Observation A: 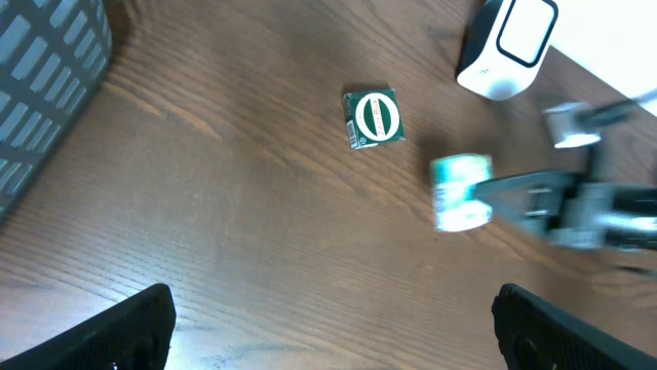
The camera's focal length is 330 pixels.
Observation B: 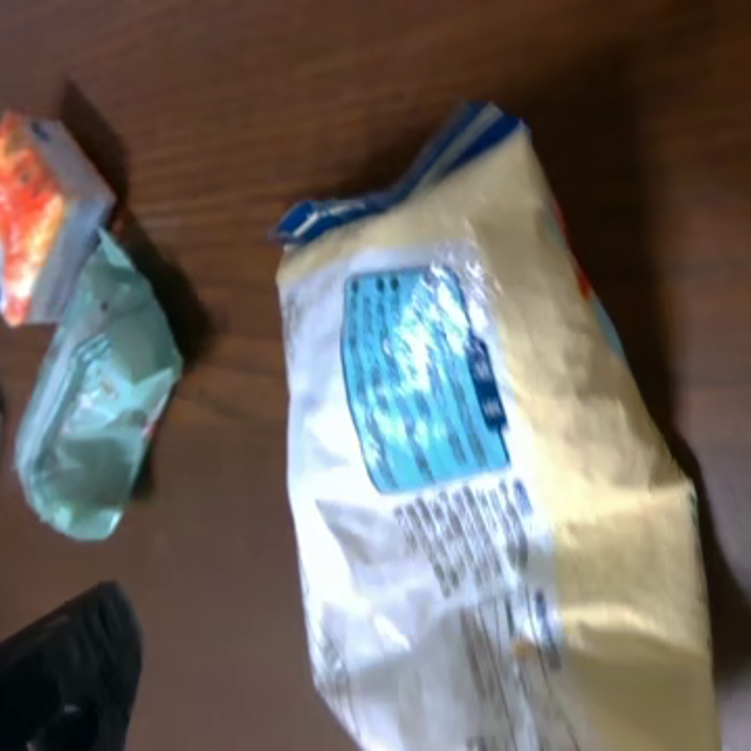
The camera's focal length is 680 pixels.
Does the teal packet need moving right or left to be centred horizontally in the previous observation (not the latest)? left
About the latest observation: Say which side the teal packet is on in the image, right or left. left
